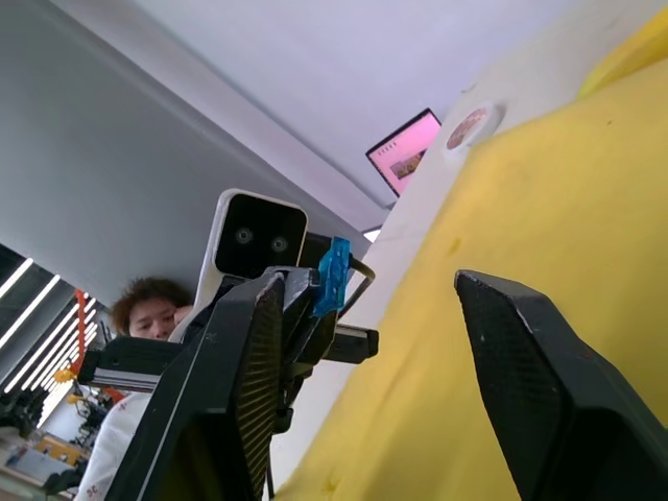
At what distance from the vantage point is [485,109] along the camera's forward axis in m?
0.62

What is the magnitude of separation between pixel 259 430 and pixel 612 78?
46.2cm

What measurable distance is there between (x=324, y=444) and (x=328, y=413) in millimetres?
44

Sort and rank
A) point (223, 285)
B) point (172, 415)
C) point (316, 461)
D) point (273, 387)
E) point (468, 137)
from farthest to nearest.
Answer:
point (468, 137) > point (316, 461) > point (223, 285) > point (273, 387) > point (172, 415)

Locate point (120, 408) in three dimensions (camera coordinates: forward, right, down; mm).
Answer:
(930, -487, 369)

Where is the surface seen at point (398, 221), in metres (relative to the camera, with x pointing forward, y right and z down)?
(0.653, 0.105, -0.042)

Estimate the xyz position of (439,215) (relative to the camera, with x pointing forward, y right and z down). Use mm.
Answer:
(507, 133, -40)

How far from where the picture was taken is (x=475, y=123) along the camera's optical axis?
624 mm

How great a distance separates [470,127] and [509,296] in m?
0.61

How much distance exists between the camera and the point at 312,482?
0.36 meters

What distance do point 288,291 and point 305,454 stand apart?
1.134ft

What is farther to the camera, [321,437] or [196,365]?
[321,437]

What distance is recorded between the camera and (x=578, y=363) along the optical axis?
63 millimetres

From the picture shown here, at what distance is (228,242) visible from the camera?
0.19m

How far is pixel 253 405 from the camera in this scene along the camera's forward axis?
67mm

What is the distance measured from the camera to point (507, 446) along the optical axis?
0.08 meters

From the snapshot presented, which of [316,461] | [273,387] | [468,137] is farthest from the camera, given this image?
[468,137]

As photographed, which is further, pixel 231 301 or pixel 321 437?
pixel 321 437

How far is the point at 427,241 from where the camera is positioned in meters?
0.49

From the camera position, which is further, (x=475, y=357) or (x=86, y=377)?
(x=86, y=377)

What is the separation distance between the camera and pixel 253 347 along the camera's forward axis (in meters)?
0.07

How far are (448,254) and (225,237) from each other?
28.9 centimetres
